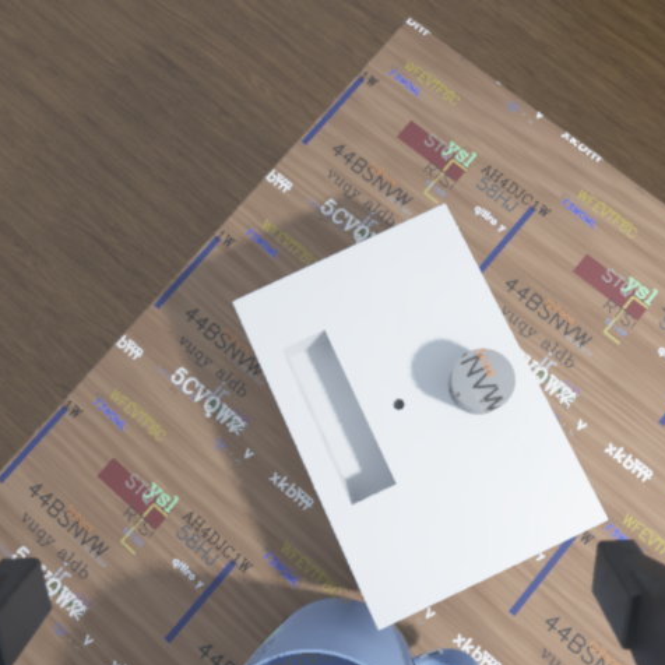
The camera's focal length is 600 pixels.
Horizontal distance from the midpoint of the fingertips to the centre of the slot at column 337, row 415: 2 in
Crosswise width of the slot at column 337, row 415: 1 in
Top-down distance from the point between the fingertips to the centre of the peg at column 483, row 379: 3 in
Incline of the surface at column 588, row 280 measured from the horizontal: 0 deg
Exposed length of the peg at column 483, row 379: 1 in
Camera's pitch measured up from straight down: 14 deg
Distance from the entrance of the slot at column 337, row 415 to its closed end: 1 in
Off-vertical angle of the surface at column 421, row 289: 90 deg
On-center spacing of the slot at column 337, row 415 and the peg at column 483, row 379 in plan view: 3 in
